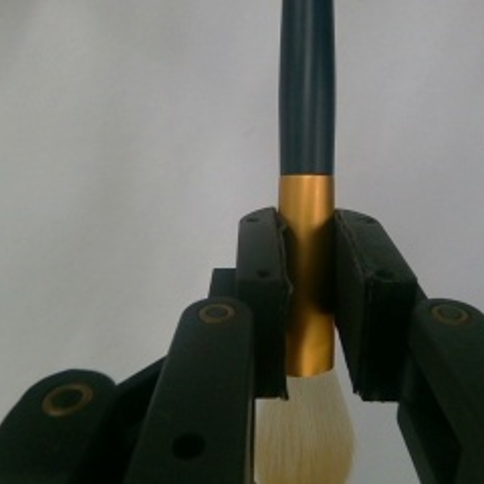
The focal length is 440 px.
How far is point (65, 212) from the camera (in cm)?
18.7
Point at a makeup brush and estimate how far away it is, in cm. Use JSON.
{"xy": [299, 456], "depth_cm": 8.9}
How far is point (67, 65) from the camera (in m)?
0.182
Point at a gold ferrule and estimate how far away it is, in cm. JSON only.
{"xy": [305, 188], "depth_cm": 8.6}
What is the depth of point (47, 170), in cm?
18.5
